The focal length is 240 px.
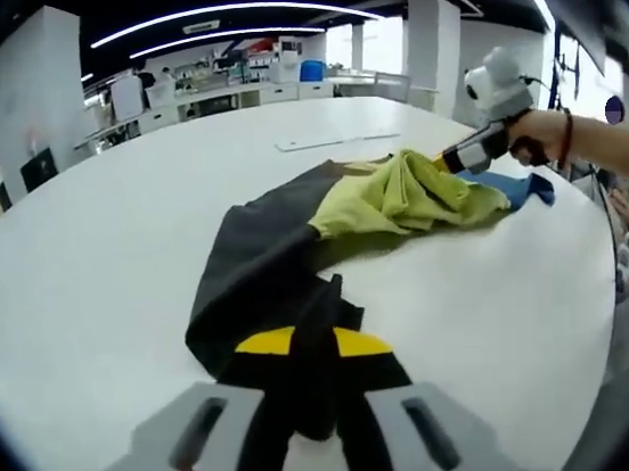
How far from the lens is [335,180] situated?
317 millimetres

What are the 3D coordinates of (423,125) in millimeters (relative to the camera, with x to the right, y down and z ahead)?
(335, -334, 627)

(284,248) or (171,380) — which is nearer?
(171,380)

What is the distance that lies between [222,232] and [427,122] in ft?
2.432

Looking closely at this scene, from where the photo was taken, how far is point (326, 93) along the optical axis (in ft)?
7.331

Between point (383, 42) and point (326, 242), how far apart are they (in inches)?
245.60

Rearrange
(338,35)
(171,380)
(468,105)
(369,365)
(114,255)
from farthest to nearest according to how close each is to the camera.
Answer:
1. (338,35)
2. (468,105)
3. (114,255)
4. (171,380)
5. (369,365)

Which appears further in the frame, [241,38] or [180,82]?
[241,38]

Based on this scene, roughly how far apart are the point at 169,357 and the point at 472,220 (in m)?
0.329

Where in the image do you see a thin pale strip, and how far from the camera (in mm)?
(333,139), 476 mm

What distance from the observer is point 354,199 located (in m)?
0.213

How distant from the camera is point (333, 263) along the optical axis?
20.7 centimetres

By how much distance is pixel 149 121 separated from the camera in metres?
1.573

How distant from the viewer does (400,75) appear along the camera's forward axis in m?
2.217

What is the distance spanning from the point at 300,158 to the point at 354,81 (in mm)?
2889

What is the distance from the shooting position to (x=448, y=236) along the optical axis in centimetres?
22.9

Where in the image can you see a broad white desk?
(83, 280)

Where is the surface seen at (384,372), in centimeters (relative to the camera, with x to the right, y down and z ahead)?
(2.5, 4.9, 7.4)

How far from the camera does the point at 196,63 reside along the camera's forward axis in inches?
163.26

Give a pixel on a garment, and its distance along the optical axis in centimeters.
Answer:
(277, 269), 18.0 centimeters
